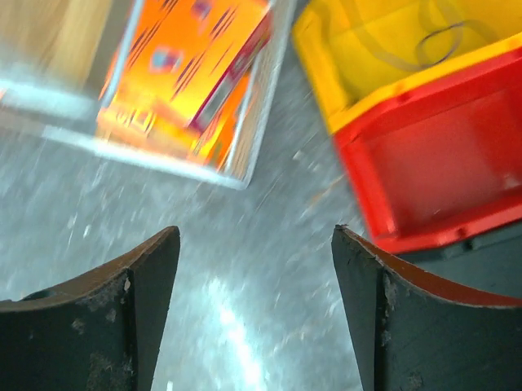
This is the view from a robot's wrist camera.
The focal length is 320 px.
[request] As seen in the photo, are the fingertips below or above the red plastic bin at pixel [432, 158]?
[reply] below
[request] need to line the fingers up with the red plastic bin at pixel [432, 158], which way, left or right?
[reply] right
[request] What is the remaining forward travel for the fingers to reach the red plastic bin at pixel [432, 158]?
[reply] 14.4 cm
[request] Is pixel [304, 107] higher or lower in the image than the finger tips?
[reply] higher
